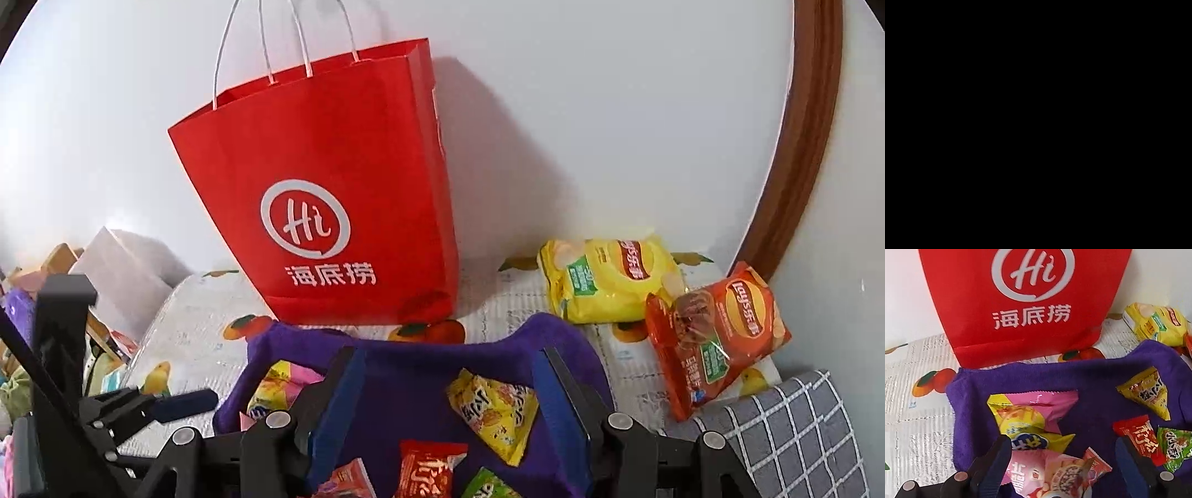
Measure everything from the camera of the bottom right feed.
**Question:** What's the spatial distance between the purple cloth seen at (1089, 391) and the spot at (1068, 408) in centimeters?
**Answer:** They're about 7.3 centimetres apart.

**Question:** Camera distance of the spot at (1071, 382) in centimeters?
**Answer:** Approximately 25.8 centimetres.

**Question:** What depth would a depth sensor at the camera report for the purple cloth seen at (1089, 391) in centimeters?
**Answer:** 25.9 centimetres or so.

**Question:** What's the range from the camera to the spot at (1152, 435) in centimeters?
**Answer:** Depth: 19.4 centimetres.

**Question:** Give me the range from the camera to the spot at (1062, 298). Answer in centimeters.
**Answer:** It's about 21.3 centimetres away.

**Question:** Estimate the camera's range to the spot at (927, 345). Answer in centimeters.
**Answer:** 32.2 centimetres, roughly.

